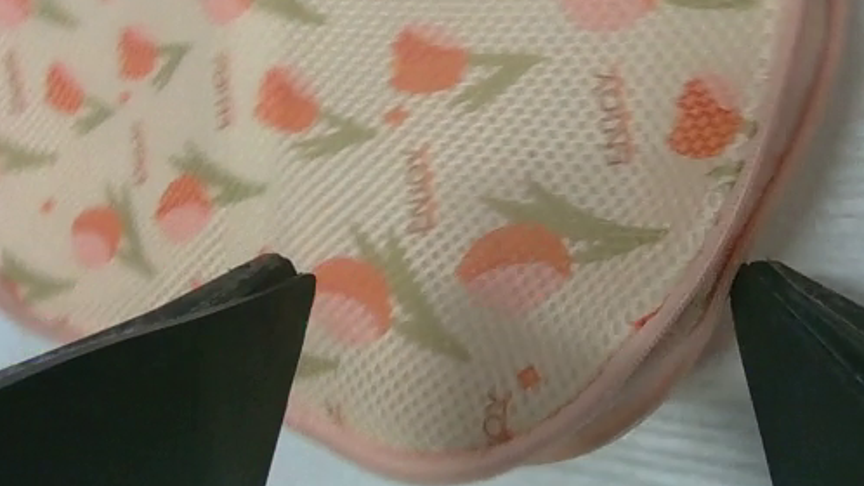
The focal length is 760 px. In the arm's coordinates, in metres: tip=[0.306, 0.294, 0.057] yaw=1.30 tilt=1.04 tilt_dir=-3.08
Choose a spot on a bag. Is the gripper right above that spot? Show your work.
Bag: at (398, 26)
Going straight down, the gripper lands at: (565, 269)
Gap right in the picture ~ -0.048 m
Gap up in the picture ~ 0.061 m
Picture right, in the arm's axes = (cos(yaw), sin(yaw)) = (cos(1.30), sin(1.30)) = (0.267, 0.964)
Picture up, in the arm's axes = (-sin(yaw), cos(yaw)) = (-0.964, 0.267)
Move = gap right * picture right + gap up * picture up = -0.048 * (0.267, 0.964) + 0.061 * (-0.964, 0.267) = (-0.072, -0.030) m
New position = tip + move = (0.306, 0.294) + (-0.072, -0.030) = (0.234, 0.264) m
Length of the move = sqrt((-0.072)**2 + (-0.030)**2) = 0.078 m
Lined up (within 0.02 m)? 0.078 >= 0.02, so no
